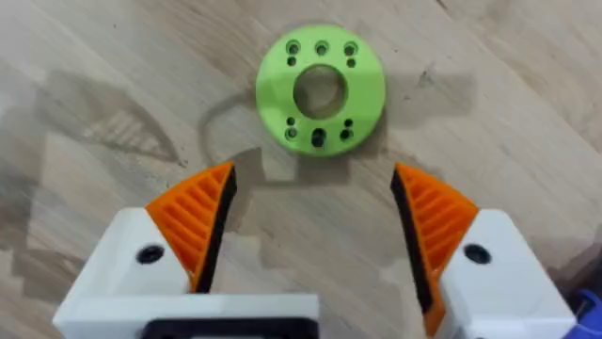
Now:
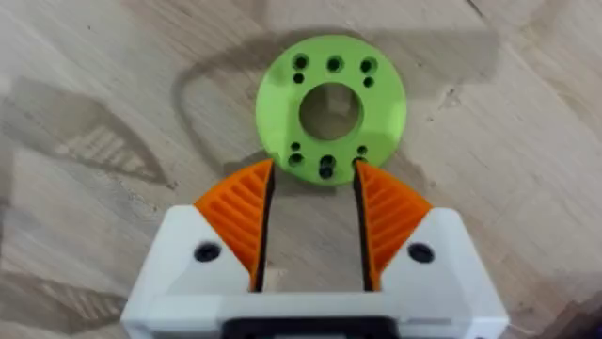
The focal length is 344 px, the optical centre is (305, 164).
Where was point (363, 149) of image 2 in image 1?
[349, 122]
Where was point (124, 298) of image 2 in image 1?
hidden
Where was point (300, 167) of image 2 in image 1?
[295, 139]
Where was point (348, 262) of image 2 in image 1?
[341, 231]
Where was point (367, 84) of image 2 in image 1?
[350, 65]
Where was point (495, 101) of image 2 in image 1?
[463, 80]
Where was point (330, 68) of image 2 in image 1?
[318, 51]
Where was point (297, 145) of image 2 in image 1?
[292, 120]
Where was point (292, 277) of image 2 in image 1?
[290, 246]
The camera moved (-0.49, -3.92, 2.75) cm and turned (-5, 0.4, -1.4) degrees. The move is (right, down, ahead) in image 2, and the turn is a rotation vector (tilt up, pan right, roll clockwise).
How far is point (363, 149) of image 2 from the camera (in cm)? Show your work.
Match in image 1: (349, 122)
Lens distortion: small
Without the rotation = (349, 122) rotated by (5, -0.4, 1.4) degrees = (349, 92)
Shift in y = 92 - 149 = -57 px
Pixels from centre = 92 - 164 = -72 px
Depth = (focal length * move down - pixels from centre * move ahead) / shift = (344 * (-3.92) - (-72) * 2.75) / (-57) = (-1348.48 - (-198)) / (-57) = -1150.48 / (-57) = 20.2 cm
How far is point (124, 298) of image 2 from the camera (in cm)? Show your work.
Match in image 1: hidden, so can't triangulate
Depth by eye ≈ 24.4 cm
